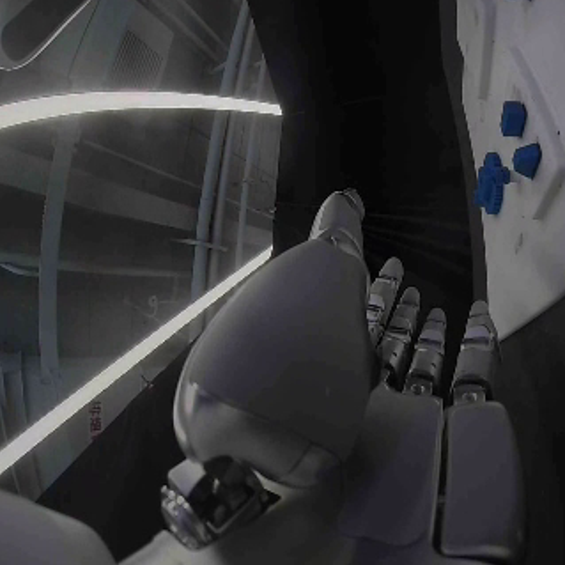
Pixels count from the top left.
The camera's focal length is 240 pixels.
(1) Identify whichever of the point at <135, 266> and the point at <495, 27> lies farther from the camera.
Solution: point at <135, 266>
(2) How far back from the lens is the point at <135, 234> (metres)? Number only.
Solution: 2.2
(3) how about the point at <124, 23>, is it farther than 1 metre from the camera
Solution: yes
(4) Estimate depth: the point at <144, 174>. [metres] Number only.
Solution: 2.1
(5) What depth does the camera see the point at <149, 176> at (metres)? Number only.
Solution: 2.2
